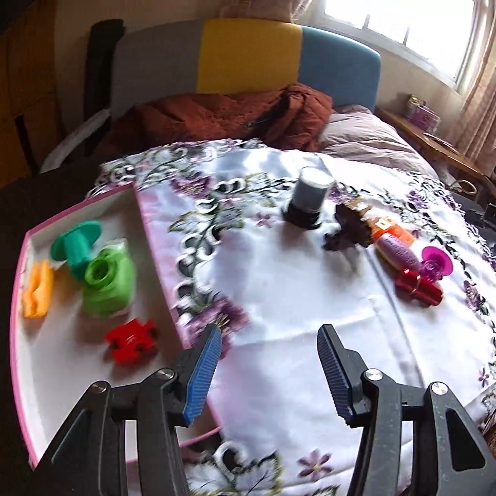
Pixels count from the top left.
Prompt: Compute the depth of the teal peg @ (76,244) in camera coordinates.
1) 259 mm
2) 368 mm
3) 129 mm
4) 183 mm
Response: 4

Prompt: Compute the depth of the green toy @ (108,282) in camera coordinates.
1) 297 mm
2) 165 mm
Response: 2

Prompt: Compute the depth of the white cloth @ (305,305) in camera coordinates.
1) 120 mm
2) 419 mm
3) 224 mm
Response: 3

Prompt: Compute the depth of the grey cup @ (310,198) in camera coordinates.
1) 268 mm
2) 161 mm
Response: 1

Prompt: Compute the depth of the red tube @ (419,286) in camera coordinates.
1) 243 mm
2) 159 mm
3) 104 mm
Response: 1

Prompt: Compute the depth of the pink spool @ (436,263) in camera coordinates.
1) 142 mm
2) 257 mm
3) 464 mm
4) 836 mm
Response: 2

